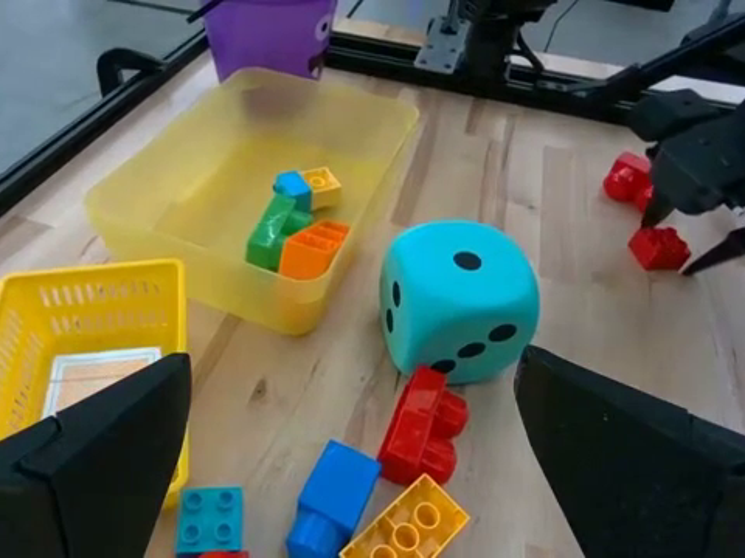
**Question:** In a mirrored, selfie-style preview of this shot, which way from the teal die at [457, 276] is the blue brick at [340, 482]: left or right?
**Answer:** right

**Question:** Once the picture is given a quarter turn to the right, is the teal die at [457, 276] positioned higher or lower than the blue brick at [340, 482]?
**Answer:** lower

